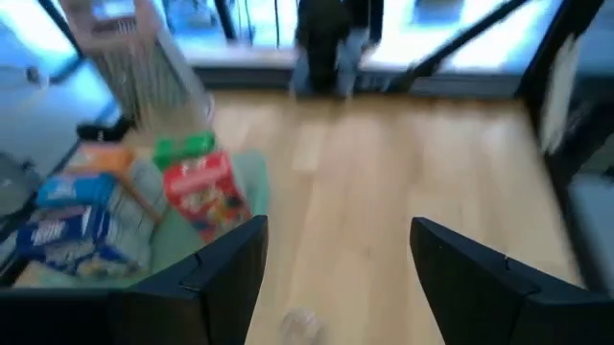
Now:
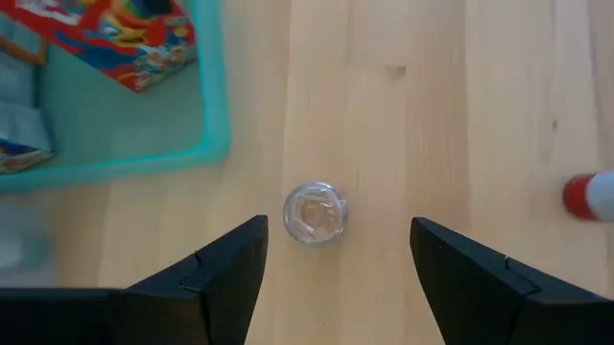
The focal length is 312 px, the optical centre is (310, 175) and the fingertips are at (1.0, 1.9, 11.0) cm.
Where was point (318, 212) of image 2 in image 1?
[301, 332]
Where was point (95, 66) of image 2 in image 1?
[196, 231]
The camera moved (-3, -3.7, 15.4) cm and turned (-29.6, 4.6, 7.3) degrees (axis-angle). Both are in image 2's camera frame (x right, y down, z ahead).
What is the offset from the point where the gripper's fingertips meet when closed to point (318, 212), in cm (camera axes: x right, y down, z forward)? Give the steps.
Same point in image 1: (301, 332)
Lens distortion: small
Without the rotation = (301, 332) rotated by (29.6, -4.6, -7.3) degrees = (286, 161)
Parallax in y = 161 - 212 = -51 px
Pixels from centre = 161 - 175 = -14 px
Depth = (focal length * move down - pixels from centre * move ahead) / parallax = (312 * (-3.7) - (-14) * 15.4) / (-51) = (-1154.4 - (-215.6)) / (-51) = -938.8 / (-51) = 18.4 cm
Right of the camera = (x - centre x) * depth / focal length = (318 - 310) * 18.4 / 312 = 0.5 cm
Down from the camera = (y - centre y) * depth / focal length = (212 - 175) * 18.4 / 312 = 2.2 cm
From the fingertips = (right, down, depth) - fingertips = (0.5, 2.2, 18.4) - (1.0, 1.9, 11.0) = (-0.5, 0.3, 7.4) cm
Between the fingers? no
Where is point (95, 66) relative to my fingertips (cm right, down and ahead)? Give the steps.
Same point in image 1: (196, 231)
Lens distortion: small
Without the rotation = (196, 231) rotated by (29.6, -4.6, -7.3) degrees = (160, 82)
Parallax in x = 160 - 95 = 65 px
Pixels from centre = 160 - 310 = -150 px
Depth = (focal length * move right - pixels from centre * move ahead) / parallax = (312 * (-3) - (-150) * 15.4) / 65 = (-936 - (-2310)) / 65 = 1374 / 65 = 21.1 cm
Right of the camera ~ -14.7 cm
Down from the camera ~ -7.5 cm
From the fingertips = (right, down, depth) - fingertips = (-14.7, -7.5, 21.1) - (1.0, 1.9, 11.0) = (-15.7, -9.4, 10.1) cm
Between the fingers? no
